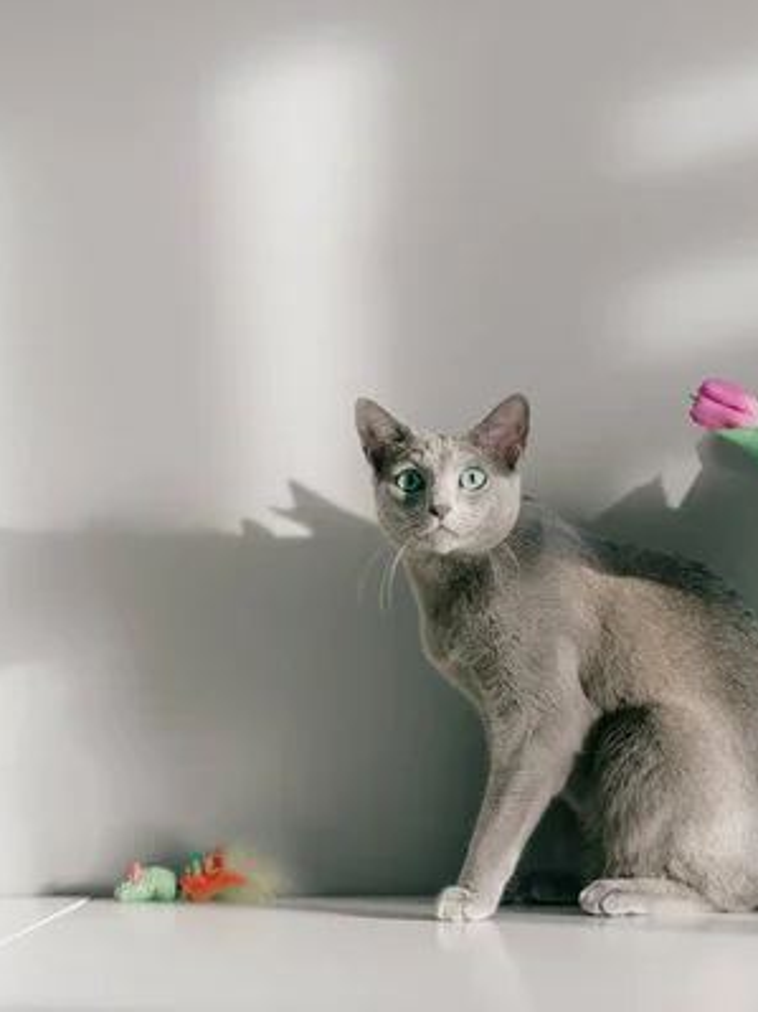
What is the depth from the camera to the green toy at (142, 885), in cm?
163.7
